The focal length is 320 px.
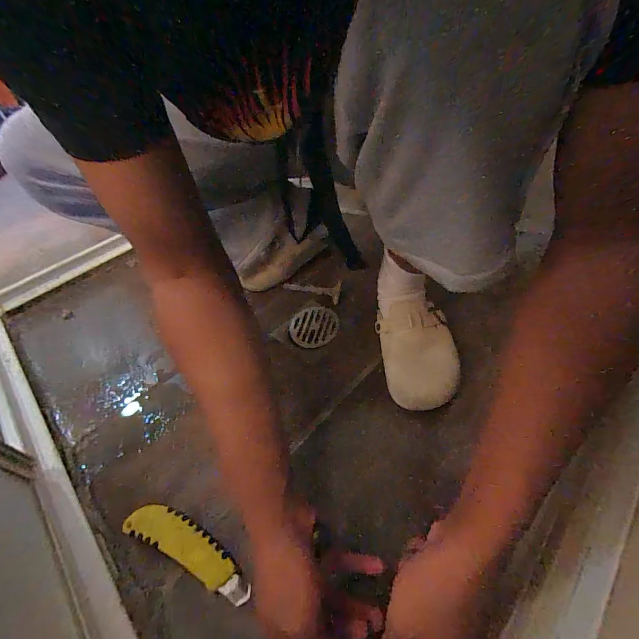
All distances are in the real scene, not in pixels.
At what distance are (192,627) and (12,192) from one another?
1743 millimetres

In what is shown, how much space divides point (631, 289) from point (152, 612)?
471 mm

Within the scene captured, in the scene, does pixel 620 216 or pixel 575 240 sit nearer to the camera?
pixel 620 216

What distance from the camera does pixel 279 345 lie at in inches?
19.74

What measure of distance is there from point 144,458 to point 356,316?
377 mm

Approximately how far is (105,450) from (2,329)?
378 mm

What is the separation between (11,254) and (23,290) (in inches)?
31.69

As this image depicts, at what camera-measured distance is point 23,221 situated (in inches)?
51.59

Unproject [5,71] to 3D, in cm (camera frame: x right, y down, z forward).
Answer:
(-19.2, -15.1, 19.8)

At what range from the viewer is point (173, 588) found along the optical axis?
32.0cm

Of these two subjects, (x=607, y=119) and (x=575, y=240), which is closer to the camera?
(x=607, y=119)

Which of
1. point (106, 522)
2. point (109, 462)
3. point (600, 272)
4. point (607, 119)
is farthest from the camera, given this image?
point (109, 462)

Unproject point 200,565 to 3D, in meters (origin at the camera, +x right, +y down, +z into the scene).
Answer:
(-0.116, 0.241, 0.317)

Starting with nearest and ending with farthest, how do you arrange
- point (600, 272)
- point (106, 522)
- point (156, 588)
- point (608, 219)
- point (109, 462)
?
point (608, 219), point (600, 272), point (156, 588), point (106, 522), point (109, 462)

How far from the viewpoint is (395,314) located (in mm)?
446

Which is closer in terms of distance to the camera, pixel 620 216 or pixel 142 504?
pixel 620 216

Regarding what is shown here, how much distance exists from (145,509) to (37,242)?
1465 millimetres

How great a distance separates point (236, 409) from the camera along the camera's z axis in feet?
1.449

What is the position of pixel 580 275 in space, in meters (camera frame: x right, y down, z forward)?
(0.198, -0.034, 0.246)

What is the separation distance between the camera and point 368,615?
10.83 inches

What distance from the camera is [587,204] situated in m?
0.216

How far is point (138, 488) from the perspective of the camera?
1.269ft

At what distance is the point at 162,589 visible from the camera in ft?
1.041
